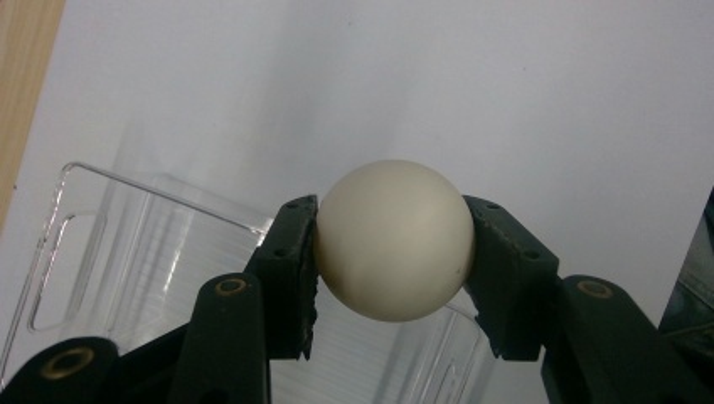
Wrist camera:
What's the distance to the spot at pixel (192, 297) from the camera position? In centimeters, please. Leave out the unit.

28.4

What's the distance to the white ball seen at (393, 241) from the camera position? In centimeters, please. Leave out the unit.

6.9

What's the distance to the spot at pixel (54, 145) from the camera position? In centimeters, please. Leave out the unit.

30.5

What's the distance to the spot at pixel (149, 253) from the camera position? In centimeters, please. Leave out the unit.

29.1

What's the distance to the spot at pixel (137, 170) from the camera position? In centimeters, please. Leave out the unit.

29.2

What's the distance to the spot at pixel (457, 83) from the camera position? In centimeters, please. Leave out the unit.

24.9

